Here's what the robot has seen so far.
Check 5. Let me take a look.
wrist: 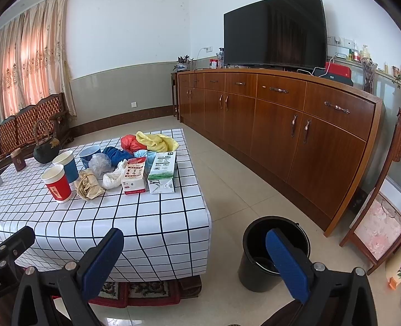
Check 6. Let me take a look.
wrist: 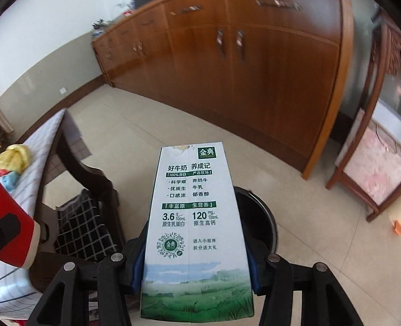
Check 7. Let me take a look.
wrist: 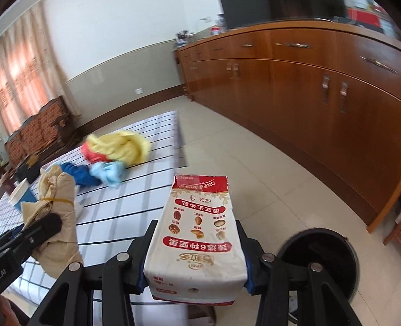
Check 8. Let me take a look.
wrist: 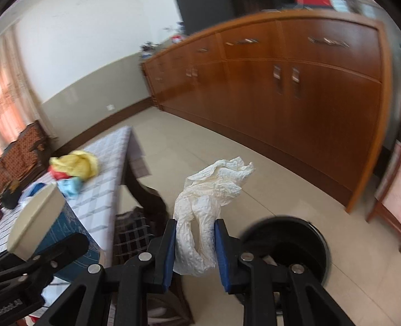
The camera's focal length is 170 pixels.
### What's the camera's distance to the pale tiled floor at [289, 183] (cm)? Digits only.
76.2

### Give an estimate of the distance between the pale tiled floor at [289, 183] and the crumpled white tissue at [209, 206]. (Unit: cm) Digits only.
78.1

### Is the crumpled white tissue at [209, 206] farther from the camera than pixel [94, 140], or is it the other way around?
pixel [94, 140]

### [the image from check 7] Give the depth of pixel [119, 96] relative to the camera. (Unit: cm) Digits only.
229.3

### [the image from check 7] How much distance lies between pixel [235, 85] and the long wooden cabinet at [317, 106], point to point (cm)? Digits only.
69.5

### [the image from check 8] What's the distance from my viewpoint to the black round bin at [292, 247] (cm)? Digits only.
40.3

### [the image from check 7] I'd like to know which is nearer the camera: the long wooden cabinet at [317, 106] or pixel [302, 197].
long wooden cabinet at [317, 106]

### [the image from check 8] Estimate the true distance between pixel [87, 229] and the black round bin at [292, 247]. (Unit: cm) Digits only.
51.1

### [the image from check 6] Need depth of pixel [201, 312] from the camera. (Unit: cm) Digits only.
5.4

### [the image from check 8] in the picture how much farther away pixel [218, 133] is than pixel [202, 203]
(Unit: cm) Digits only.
119.9

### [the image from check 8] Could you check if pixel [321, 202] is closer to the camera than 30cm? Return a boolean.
false

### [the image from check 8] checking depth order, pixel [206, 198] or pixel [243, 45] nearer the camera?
pixel [206, 198]

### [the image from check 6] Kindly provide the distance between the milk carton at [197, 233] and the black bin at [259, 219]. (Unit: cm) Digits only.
33.1

